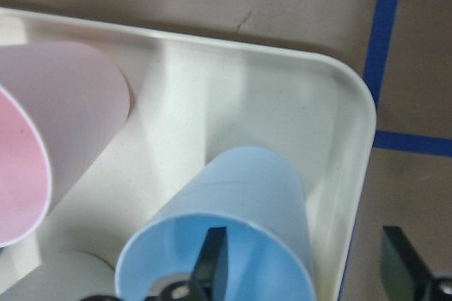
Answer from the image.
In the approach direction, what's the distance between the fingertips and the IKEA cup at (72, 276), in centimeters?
~6.7 cm
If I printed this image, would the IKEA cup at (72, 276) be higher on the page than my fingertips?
no
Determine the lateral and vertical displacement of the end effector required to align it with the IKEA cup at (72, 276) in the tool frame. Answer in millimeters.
left: 132 mm, down: 53 mm
